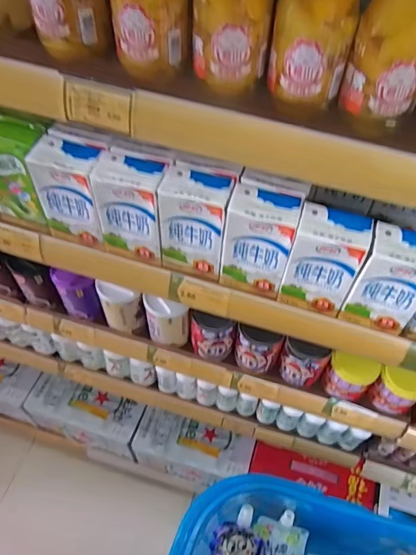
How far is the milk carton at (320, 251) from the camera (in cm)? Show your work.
Edges: (340, 209), (312, 309)
Physical size: about 10.1 cm
Apparent size = sqrt((340 - 312)^2 + (309 - 209)^2) = 104 px
Focal length: about 440 px
Depth = focal length * physical size / apparent size = 440 * 10.1 / 104 = 42.7 cm
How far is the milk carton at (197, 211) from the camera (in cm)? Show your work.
Edges: (202, 163), (181, 267)
Physical size: about 10.9 cm
Apparent size = sqrt((202 - 181)^2 + (267 - 163)^2) = 106 px
Depth = focal length * physical size / apparent size = 440 * 10.9 / 106 = 45.2 cm
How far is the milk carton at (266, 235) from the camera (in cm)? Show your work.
Edges: (272, 183), (242, 286)
Physical size: about 10.8 cm
Apparent size = sqrt((272 - 242)^2 + (286 - 183)^2) = 107 px
Depth = focal length * physical size / apparent size = 440 * 10.8 / 107 = 44.4 cm
